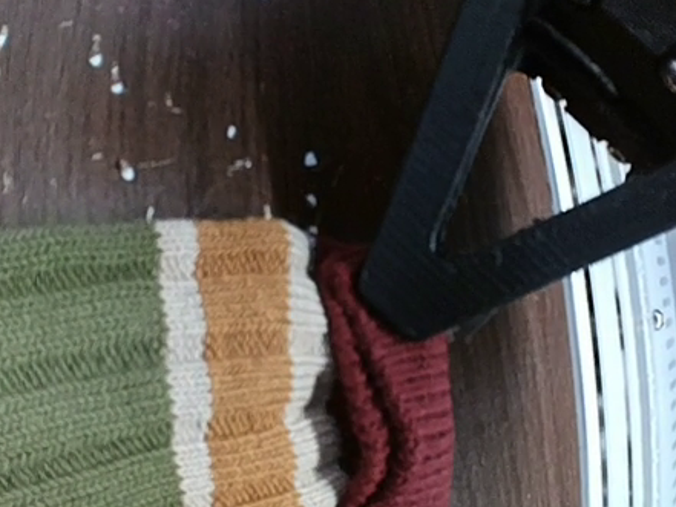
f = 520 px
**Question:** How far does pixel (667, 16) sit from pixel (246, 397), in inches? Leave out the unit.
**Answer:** 3

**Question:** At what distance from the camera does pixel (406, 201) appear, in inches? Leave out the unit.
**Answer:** 3

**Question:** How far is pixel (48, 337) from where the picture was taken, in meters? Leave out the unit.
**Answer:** 0.06

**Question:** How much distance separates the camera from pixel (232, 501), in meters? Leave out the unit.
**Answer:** 0.08

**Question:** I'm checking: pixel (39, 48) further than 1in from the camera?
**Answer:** Yes.

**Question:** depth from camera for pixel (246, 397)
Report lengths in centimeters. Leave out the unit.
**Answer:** 8

